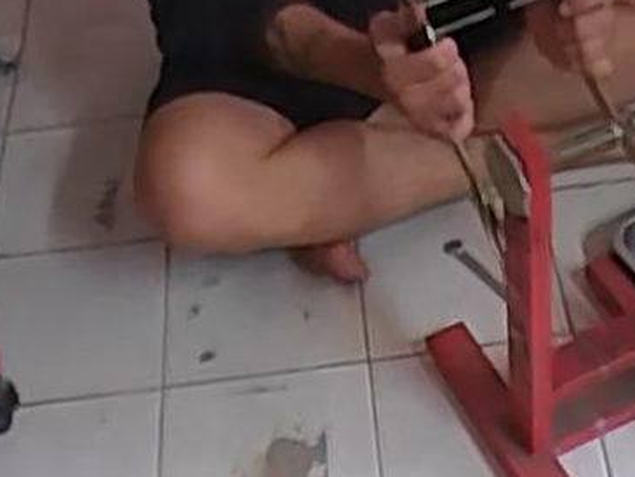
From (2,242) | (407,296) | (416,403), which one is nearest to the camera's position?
(416,403)

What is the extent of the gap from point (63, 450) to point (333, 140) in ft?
1.335

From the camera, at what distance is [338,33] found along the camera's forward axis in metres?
1.184

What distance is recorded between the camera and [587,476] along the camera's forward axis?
1148 millimetres

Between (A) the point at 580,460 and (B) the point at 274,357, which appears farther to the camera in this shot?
(B) the point at 274,357

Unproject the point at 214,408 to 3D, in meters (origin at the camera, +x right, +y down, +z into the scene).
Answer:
(-0.102, 0.170, 1.282)

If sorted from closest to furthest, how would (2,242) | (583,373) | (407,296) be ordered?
(583,373), (407,296), (2,242)

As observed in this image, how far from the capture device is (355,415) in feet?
4.099

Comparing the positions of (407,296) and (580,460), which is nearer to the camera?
(580,460)

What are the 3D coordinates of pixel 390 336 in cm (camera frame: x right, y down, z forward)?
(8.6, 11.6, 148.7)

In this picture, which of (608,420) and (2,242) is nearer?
(608,420)

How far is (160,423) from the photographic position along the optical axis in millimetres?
1257

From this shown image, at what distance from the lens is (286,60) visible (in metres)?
1.246

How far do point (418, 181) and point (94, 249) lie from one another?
0.415 meters

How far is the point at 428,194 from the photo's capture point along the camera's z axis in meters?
1.306

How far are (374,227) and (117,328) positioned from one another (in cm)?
29.9

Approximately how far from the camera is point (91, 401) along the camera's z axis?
131.1 centimetres

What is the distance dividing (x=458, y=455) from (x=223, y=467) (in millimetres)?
228

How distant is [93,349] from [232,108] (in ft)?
1.043

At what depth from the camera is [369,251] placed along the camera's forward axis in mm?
1429

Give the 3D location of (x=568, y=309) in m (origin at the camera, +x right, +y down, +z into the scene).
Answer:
(0.268, 0.076, 1.336)

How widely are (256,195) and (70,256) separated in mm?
367
